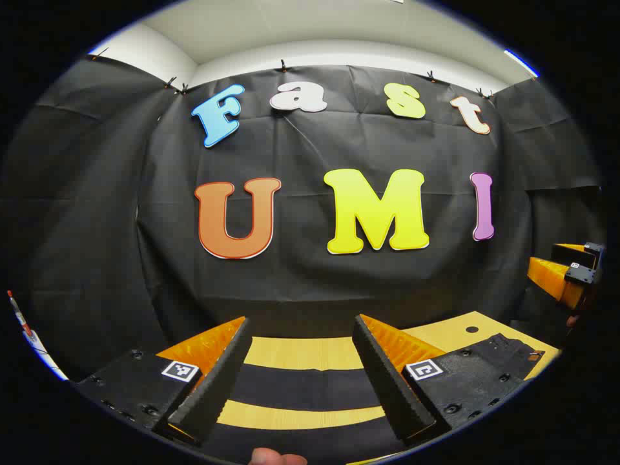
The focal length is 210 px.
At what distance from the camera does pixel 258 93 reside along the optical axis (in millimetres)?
751

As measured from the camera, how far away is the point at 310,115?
2.284 feet

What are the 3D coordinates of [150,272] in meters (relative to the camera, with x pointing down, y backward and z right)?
(0.181, -0.652, -0.654)

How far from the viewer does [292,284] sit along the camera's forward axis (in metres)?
0.644

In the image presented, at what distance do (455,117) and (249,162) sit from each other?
98.3cm

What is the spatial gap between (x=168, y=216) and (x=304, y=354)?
0.750 m

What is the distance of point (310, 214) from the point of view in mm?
664

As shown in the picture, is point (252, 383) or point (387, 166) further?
point (387, 166)

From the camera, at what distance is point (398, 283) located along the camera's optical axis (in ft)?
2.076

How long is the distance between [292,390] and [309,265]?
0.419m

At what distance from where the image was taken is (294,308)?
63.9 cm

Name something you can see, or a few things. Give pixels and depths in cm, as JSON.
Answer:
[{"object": "dark denim jeans", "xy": [301, 387], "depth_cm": 34.5}]

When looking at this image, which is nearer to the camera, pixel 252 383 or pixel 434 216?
pixel 252 383

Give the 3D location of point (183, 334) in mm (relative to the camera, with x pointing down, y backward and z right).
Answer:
(498, -666, -543)

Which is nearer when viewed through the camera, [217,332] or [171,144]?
[217,332]

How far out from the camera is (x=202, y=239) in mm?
671

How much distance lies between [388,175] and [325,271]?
431 mm

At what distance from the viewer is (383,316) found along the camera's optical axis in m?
0.635
